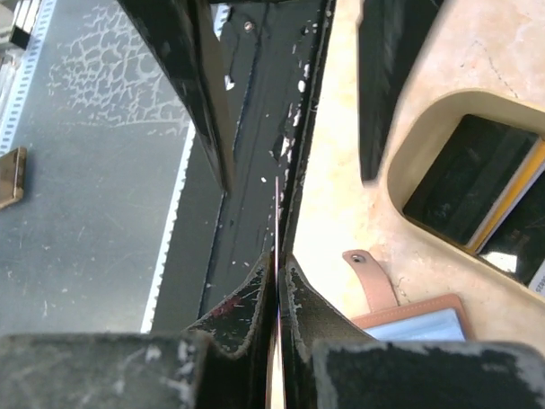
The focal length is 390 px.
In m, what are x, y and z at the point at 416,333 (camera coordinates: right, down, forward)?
(0.097, 0.087, 0.256)

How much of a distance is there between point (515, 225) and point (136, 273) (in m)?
0.340

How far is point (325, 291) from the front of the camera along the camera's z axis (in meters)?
0.308

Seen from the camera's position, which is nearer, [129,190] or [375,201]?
[375,201]

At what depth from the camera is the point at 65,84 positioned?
1.805 ft

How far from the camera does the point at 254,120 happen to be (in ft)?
1.247

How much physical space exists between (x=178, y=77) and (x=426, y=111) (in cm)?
18.9

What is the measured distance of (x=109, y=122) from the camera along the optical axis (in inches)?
19.00

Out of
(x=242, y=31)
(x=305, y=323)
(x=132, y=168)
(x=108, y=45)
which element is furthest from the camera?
(x=108, y=45)

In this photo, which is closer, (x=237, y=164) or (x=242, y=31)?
(x=237, y=164)

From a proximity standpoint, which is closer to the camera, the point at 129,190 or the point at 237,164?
the point at 237,164

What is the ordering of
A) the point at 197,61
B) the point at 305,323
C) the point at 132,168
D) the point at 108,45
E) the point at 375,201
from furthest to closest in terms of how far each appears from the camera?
the point at 108,45, the point at 132,168, the point at 375,201, the point at 197,61, the point at 305,323

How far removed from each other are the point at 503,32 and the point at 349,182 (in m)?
0.162

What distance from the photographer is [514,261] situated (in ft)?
0.781

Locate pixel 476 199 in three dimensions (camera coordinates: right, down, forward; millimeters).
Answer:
(134, -4, 248)

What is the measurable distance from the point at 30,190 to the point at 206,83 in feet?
1.641

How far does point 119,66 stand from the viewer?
0.500 metres

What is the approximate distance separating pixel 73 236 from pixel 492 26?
0.473m

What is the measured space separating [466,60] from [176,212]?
29.3 cm

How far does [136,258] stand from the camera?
1.336 feet

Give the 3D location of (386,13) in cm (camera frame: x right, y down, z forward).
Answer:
(3.3, -5.5, 11.0)

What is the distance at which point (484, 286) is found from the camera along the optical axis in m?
0.254

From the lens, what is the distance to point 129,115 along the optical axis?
466 millimetres
